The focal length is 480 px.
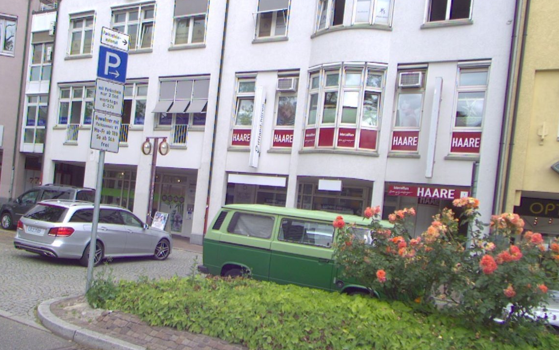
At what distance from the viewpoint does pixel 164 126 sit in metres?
21.2

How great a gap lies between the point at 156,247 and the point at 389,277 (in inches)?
352

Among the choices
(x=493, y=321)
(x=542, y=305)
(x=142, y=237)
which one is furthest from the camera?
(x=142, y=237)

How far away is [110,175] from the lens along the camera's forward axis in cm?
2598

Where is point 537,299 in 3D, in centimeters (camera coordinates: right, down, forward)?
(244, 116, 492)

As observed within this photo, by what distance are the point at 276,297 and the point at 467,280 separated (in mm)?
2214

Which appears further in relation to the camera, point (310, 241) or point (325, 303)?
point (310, 241)

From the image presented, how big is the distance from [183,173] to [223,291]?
16.1 m

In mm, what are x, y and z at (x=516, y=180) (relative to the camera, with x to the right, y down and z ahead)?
(7018, 219, 15693)

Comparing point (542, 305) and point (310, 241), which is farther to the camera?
point (310, 241)

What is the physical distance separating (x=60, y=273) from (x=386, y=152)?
38.1 ft

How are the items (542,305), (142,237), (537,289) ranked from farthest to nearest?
(142,237), (542,305), (537,289)

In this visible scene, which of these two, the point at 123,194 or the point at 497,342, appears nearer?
the point at 497,342

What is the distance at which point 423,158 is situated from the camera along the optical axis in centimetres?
1683

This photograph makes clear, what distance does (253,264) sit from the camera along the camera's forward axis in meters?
9.38

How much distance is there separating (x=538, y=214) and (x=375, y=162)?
5.68 metres

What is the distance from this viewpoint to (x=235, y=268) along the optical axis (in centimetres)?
989

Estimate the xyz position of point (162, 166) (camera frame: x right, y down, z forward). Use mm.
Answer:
(-5186, -393, 20879)

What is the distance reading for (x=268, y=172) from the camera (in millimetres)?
18852

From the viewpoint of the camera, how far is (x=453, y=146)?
16.7 m

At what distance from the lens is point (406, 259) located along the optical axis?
616 centimetres

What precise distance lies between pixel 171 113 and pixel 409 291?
52.7 feet

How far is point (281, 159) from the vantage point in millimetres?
18752
